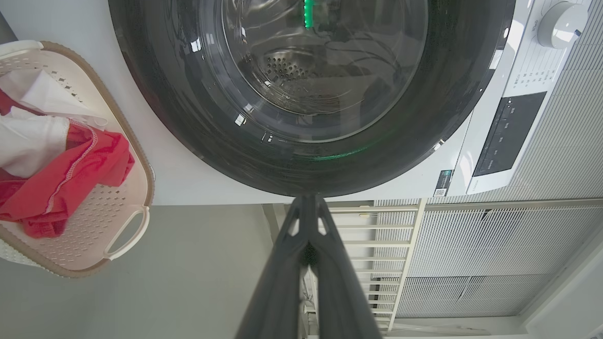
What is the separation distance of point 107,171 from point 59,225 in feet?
0.523

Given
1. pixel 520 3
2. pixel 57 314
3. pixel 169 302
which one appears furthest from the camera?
pixel 169 302

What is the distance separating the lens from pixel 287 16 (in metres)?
0.357

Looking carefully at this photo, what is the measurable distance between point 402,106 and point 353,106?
0.074m

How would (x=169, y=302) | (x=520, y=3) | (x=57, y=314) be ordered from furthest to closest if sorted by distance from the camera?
(x=169, y=302) → (x=57, y=314) → (x=520, y=3)

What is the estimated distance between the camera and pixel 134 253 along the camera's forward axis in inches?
23.74

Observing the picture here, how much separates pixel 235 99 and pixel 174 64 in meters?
0.102

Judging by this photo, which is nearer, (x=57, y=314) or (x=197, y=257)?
(x=57, y=314)

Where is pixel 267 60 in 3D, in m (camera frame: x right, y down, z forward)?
(-0.053, -0.171, 0.390)

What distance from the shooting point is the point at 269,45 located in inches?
14.91

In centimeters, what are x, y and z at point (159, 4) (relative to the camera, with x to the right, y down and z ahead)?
(-17.1, -19.9, 29.3)

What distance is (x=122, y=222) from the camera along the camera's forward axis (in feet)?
1.406

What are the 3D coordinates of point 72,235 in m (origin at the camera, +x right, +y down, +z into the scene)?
(-0.363, 0.106, 0.398)

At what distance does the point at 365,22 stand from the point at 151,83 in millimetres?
311

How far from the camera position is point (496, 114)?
379 mm

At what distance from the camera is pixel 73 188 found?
303 millimetres

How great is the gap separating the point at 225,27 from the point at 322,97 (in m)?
0.179

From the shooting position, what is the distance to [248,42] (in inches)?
14.88

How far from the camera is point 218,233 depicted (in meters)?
1.051

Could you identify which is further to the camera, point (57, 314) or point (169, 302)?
point (169, 302)

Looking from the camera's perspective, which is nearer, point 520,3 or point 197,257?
point 520,3

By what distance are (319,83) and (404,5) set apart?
0.506ft

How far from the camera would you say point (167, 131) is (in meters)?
0.435
